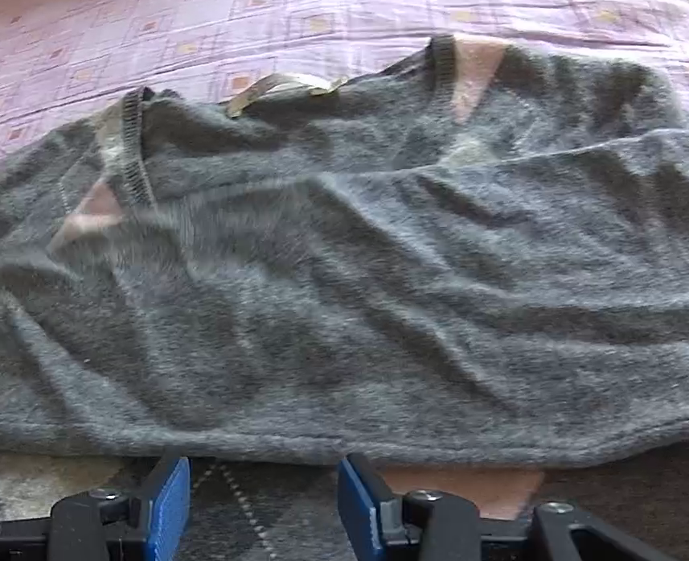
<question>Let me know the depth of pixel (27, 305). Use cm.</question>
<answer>25.2cm.</answer>
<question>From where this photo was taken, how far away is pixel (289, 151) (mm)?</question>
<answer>I'd estimate 278mm.</answer>
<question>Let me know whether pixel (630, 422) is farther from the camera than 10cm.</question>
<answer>yes</answer>
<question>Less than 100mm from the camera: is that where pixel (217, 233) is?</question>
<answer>no</answer>
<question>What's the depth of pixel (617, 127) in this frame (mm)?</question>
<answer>It's 247mm away.</answer>
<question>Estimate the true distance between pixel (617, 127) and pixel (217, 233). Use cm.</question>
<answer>Looks like 18.4cm.</answer>
